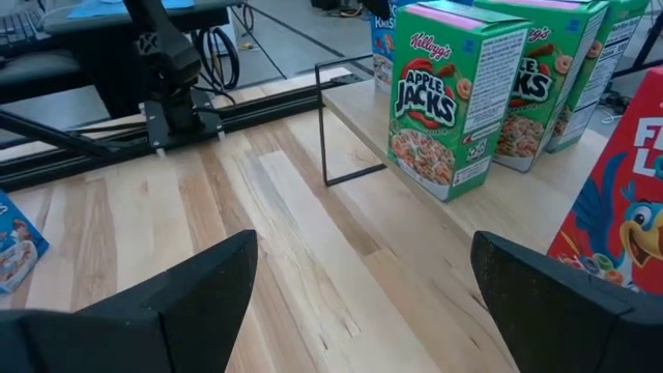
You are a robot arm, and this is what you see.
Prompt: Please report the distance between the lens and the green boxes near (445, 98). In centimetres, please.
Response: 21.0 cm.

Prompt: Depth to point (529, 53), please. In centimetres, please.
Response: 22.9 cm.

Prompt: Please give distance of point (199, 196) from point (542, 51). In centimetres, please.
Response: 45.4 cm.

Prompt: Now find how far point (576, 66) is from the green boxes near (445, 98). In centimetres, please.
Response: 10.4 cm.

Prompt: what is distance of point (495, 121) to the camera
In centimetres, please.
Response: 22.4 cm.

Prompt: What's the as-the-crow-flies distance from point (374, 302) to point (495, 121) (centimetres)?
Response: 22.3 cm.

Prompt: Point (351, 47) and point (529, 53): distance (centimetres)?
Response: 368.4 cm.

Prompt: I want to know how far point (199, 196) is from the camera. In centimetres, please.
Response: 50.1 cm.

